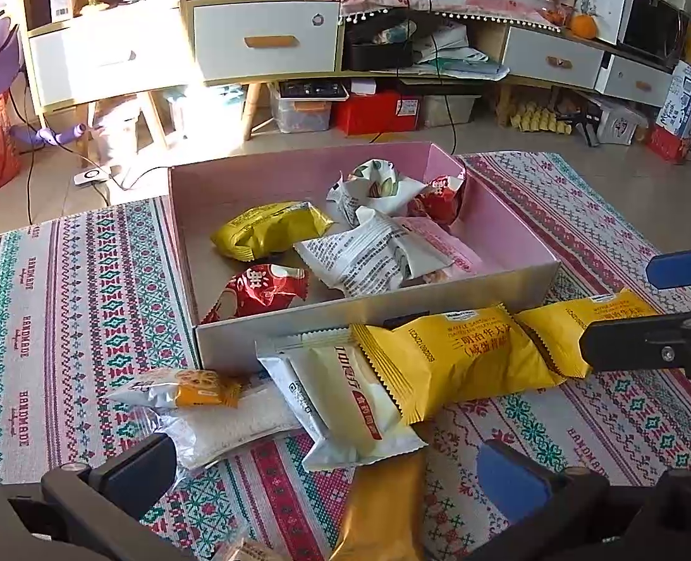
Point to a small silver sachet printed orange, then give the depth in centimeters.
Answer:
[180, 389], 22.1 centimeters

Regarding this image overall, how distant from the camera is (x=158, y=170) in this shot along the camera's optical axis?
109.8 centimetres

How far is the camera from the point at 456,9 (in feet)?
3.821

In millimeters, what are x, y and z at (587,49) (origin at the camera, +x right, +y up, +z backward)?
(857, 843, -1373)

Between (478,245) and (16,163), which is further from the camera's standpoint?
(16,163)

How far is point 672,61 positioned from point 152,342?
220.4cm

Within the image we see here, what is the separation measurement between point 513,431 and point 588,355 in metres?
0.113

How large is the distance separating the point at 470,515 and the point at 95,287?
0.296m

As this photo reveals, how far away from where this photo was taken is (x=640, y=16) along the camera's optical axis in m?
1.301

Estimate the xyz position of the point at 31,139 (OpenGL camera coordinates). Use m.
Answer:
(-0.836, 0.409, -1.031)

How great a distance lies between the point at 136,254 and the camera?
0.352 metres

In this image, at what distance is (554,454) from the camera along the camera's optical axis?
9.63 inches

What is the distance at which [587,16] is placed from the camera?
4.556ft

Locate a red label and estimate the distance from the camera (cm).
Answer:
[348,398], 23.6 cm

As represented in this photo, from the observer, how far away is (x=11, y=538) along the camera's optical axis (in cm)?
5.3

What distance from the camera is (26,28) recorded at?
0.781m

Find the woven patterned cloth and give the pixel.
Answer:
(25,304)

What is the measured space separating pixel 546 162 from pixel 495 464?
536mm

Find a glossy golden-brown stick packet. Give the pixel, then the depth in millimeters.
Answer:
(382, 522), 187 millimeters

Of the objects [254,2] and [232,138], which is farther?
[232,138]

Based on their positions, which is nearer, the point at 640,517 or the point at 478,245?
the point at 640,517
